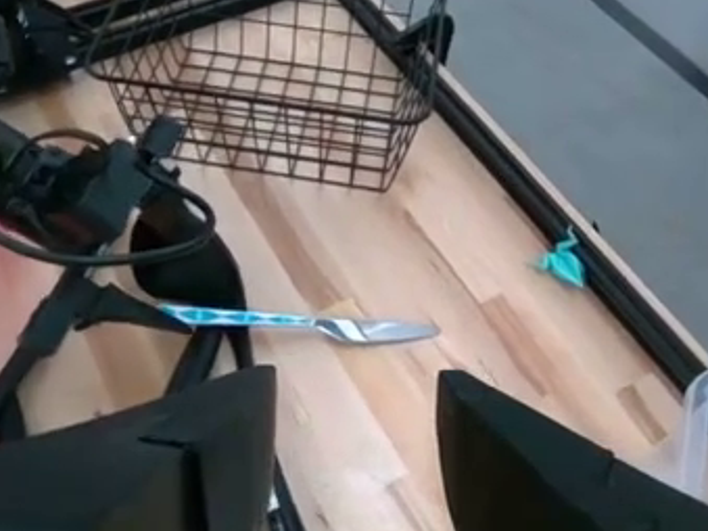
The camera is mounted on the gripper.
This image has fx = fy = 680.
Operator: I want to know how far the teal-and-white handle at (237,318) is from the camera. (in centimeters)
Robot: Approx. 53.5 cm
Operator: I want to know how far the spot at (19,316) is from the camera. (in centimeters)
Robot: Approx. 54.1 cm
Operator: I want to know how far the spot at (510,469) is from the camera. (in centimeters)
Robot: Approx. 7.8 cm
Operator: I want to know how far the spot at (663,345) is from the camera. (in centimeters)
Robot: Approx. 57.7 cm
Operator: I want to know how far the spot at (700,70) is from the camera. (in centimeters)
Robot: Approx. 215.5 cm
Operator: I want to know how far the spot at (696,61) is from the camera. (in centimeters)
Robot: Approx. 217.8 cm
